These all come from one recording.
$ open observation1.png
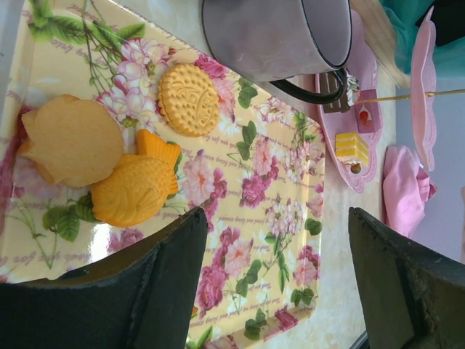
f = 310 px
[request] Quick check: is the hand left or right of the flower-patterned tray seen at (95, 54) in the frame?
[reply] right
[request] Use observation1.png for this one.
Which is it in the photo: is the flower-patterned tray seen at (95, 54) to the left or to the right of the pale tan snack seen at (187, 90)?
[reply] left
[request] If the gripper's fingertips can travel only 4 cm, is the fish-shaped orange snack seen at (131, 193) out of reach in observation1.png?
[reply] yes
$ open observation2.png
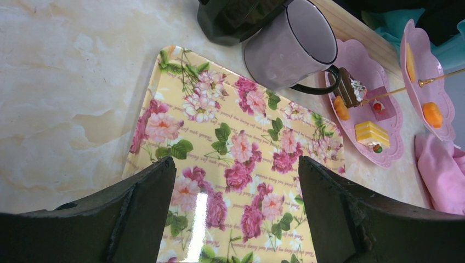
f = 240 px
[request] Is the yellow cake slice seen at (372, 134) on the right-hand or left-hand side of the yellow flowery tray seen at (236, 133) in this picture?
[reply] right
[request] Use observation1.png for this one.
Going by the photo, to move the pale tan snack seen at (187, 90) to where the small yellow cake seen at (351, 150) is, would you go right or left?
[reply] right
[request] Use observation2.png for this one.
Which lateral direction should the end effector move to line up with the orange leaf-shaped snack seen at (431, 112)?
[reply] right
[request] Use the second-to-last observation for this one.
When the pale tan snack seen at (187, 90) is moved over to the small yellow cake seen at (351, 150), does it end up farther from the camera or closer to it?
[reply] farther
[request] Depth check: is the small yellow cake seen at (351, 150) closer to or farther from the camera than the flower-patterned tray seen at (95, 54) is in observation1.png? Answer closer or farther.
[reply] farther
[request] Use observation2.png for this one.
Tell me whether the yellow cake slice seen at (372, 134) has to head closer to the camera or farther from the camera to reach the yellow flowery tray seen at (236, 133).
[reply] closer
